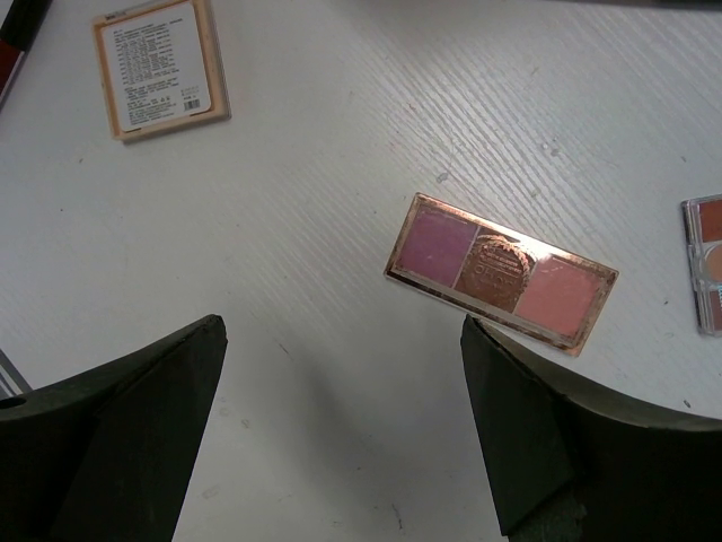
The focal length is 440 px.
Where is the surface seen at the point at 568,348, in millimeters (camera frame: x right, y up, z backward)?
(104, -35, -220)

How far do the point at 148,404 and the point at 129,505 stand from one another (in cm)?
2.0

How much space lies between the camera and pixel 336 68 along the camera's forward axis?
0.771 feet

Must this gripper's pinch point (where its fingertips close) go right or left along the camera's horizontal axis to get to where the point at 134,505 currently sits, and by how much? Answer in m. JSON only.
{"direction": "left", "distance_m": 0.041}

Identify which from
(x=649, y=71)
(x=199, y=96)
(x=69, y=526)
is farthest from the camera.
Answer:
(x=199, y=96)

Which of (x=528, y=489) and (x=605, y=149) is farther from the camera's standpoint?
(x=605, y=149)

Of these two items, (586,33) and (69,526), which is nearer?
(69,526)

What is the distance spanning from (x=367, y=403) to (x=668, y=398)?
0.502 feet

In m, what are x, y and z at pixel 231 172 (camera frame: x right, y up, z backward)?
(-0.074, 0.060, -0.251)

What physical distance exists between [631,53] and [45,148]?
13.15 inches

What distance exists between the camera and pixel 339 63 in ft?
0.770

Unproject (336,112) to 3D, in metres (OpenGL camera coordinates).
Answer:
(-0.013, 0.089, -0.237)

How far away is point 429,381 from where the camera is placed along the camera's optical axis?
24.0cm

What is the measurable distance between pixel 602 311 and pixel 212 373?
0.614ft

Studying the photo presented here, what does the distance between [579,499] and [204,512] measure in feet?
0.877

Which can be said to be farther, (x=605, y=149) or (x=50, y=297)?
(x=50, y=297)

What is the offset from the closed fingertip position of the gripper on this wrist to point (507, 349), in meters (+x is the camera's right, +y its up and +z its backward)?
(0.043, -0.002, 0.037)

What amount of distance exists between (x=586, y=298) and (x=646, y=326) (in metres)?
0.034

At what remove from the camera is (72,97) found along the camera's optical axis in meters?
0.267

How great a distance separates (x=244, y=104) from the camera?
247mm

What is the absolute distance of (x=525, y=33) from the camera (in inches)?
8.49

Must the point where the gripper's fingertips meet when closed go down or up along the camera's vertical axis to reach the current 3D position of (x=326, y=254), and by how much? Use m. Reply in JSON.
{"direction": "up", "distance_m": 0.029}

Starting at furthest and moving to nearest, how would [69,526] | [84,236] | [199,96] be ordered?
[84,236], [199,96], [69,526]

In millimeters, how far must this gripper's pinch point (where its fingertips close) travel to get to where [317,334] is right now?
103

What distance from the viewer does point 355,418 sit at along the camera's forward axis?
250mm

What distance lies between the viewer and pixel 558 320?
0.219 metres

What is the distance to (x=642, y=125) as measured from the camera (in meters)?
0.209
